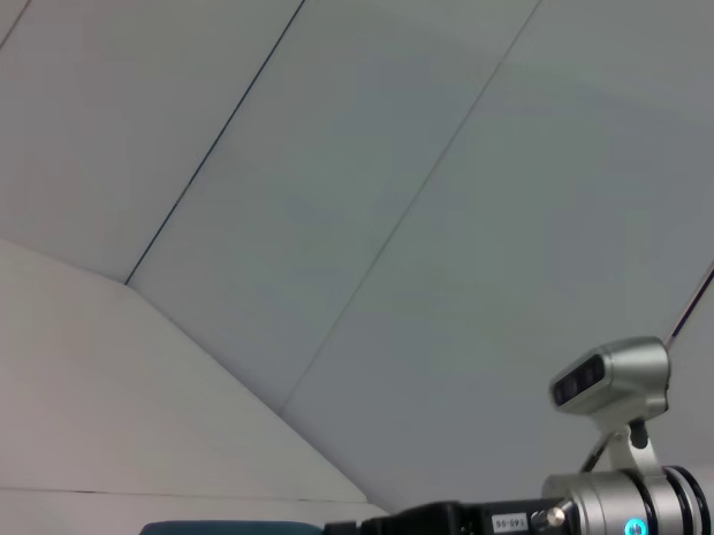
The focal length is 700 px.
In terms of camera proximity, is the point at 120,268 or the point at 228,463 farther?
the point at 120,268

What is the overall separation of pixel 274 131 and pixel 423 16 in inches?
11.89

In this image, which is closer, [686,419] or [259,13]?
[686,419]

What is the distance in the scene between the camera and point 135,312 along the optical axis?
1.067 metres

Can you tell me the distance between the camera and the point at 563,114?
96.3cm

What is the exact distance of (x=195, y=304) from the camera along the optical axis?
1149mm

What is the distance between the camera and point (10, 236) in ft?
3.303

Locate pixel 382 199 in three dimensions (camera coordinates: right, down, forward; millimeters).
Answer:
(39, -102, 1051)

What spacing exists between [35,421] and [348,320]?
1.730 feet

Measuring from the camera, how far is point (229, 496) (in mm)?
638

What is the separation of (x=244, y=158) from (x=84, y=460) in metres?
0.737

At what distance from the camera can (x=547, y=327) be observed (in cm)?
88.3

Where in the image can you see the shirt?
[217, 529]

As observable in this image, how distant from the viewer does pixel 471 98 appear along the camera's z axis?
1.034m

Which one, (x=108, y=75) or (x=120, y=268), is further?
(x=120, y=268)

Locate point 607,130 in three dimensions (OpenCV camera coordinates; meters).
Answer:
(0.327, -0.179, 0.928)

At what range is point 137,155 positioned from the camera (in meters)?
1.115

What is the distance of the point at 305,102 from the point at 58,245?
17.83 inches
